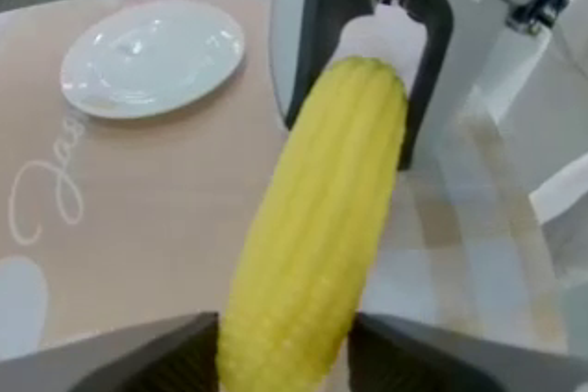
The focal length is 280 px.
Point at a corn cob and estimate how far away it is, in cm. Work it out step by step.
Pixel: (307, 254)
Opposite edges: (258, 216), (374, 258)
Size in the image = √((374 - 258)² + (258 - 216)²) = 123 px
Real size ≈ 4.8 cm
Distance = focal length · real size / size in the image = 280 · 4.8 / 123 = 10.9 cm
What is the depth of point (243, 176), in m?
0.165
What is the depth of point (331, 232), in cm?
9.8
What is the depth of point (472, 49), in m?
0.102
